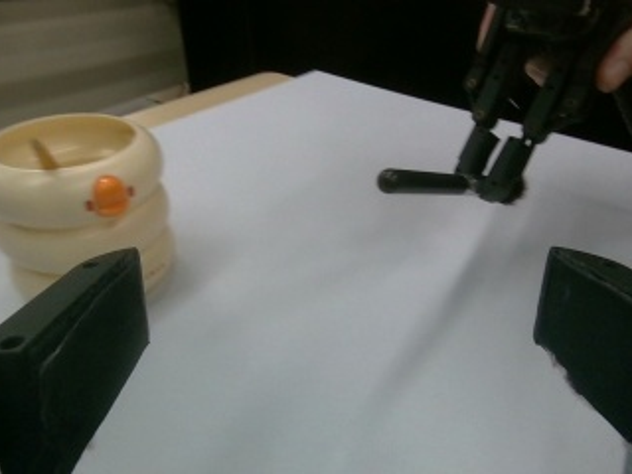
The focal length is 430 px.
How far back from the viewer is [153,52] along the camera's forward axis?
5.518ft

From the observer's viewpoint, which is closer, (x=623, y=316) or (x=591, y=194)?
(x=623, y=316)

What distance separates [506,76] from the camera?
0.26 meters

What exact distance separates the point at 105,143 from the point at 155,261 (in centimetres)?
8.8

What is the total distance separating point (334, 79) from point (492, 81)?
44.1 centimetres

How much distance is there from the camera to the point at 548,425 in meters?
0.23

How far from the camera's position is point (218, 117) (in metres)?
0.53

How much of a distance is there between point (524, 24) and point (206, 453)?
0.29 m

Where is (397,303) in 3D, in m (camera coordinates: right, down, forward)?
(0.055, 0.045, 0.295)

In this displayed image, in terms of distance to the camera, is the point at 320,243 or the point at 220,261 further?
the point at 320,243

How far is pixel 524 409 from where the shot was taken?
236mm

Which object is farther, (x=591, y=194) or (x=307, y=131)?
(x=307, y=131)

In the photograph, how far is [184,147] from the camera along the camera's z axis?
0.46 meters

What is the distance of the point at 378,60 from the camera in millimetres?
1187

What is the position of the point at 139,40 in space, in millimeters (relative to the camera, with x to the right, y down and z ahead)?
(-679, -754, 1604)

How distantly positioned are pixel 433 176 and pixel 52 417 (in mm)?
206

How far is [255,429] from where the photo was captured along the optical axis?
0.21 m

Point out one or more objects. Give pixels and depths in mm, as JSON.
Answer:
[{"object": "brush", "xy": [425, 182], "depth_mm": 223}]
